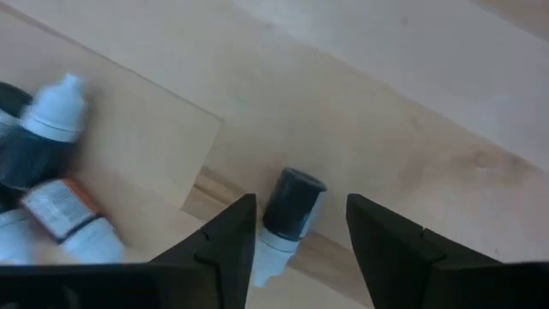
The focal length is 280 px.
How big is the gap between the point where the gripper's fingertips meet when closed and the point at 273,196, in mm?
13

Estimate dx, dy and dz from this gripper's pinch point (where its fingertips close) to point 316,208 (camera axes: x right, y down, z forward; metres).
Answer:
(0.006, 0.003, 0.006)

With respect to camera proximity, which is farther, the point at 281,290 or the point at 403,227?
the point at 281,290

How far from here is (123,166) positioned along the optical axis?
124 mm

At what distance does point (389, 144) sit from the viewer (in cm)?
11.6

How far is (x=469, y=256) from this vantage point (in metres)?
0.060

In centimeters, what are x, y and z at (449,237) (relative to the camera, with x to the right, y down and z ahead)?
(7.4, 3.5, 11.8)

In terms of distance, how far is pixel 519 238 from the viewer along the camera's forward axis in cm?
11.6

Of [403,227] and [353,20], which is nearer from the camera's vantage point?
[403,227]

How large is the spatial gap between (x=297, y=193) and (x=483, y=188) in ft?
0.258

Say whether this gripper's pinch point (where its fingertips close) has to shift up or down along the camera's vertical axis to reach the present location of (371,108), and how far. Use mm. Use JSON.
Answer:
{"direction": "up", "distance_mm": 38}

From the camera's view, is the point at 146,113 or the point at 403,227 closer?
the point at 403,227

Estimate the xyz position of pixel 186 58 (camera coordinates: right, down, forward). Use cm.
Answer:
(-3.7, -4.1, 11.8)

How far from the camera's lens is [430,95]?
0.113m

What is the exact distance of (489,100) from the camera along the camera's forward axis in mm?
112

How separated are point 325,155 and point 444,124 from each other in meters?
0.050

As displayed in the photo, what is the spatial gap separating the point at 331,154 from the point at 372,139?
0.018 metres

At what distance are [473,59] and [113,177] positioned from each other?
0.160m

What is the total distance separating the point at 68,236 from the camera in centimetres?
10.8

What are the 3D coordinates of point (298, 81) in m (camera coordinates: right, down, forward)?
(0.010, -0.031, 0.116)

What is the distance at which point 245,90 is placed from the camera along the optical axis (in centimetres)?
11.8

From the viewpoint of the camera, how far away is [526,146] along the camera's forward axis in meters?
0.113

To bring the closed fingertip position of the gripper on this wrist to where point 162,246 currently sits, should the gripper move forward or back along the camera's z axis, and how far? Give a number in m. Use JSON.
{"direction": "forward", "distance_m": 0.018}

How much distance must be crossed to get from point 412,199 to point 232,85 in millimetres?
90

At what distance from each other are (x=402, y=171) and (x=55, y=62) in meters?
0.157
